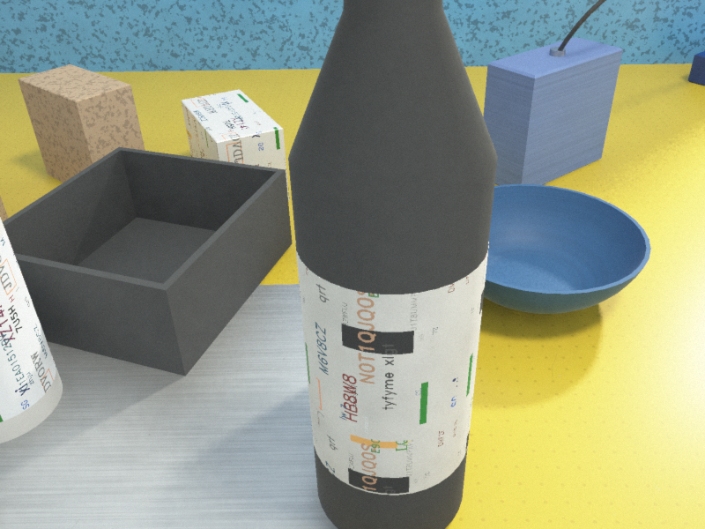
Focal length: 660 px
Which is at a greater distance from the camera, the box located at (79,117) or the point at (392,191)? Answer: It's the box located at (79,117).
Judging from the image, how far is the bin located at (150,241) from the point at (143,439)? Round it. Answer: Roughly 22 cm.
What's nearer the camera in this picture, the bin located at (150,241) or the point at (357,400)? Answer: The nearer one is the point at (357,400).
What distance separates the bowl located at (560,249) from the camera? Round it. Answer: 52 cm or so.
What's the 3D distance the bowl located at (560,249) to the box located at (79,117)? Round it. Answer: ~42 cm
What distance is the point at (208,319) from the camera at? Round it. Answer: Estimated at 43 cm.
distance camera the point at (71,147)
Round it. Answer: Somewhere near 61 cm.
